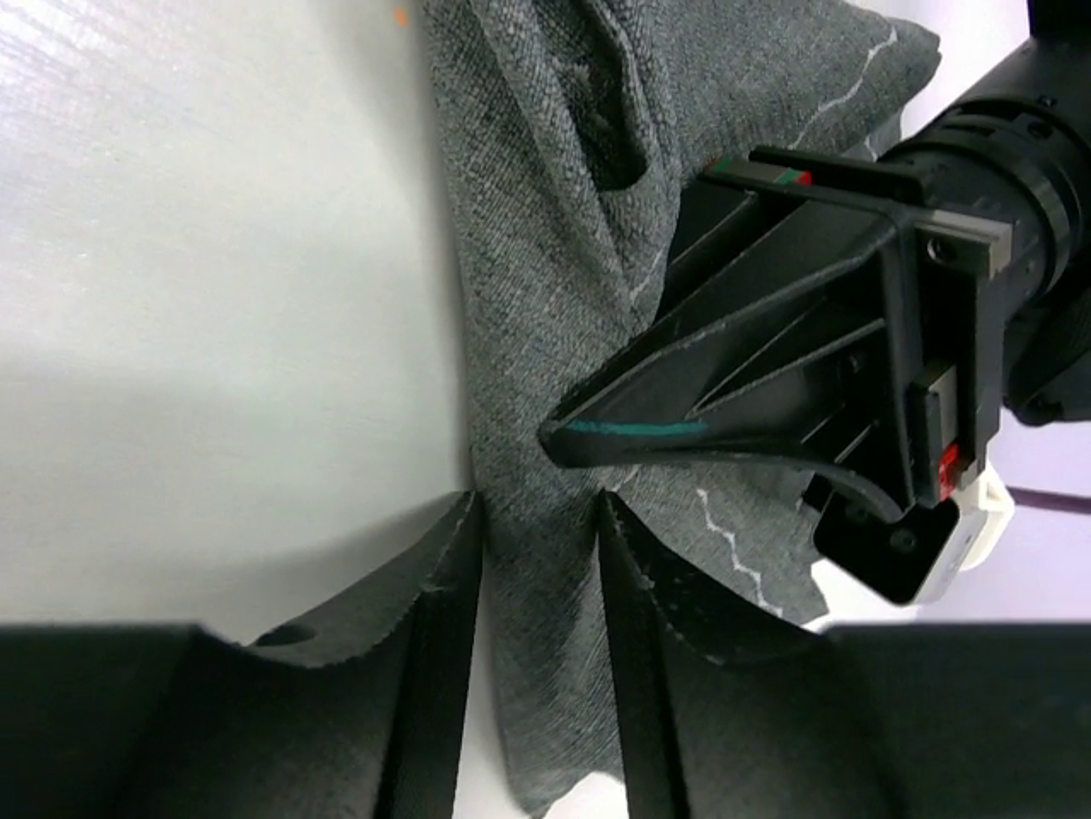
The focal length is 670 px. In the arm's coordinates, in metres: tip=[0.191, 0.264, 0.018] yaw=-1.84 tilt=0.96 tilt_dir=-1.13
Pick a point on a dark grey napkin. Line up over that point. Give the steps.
Dark grey napkin: pixel (585, 106)
Going straight down, the gripper lands at: (529, 497)
Error right in the picture ≈ 0.007 m
Error up in the picture ≈ 0.081 m
Picture right, in the arm's axes = (cos(yaw), sin(yaw)) = (cos(-1.84), sin(-1.84)) = (-0.266, -0.964)
Picture up, in the arm's axes = (-sin(yaw), cos(yaw)) = (0.964, -0.266)
Move = error right × picture right + error up × picture up = 0.007 × (-0.266, -0.964) + 0.081 × (0.964, -0.266) = (0.076, -0.028) m
Target = tip + move = (0.191, 0.264) + (0.076, -0.028) = (0.267, 0.236) m
Length of the move = √(0.076² + (-0.028)²) = 0.081 m
Lined up before the move (within 0.02 m)? 0.081 ≥ 0.02, so no
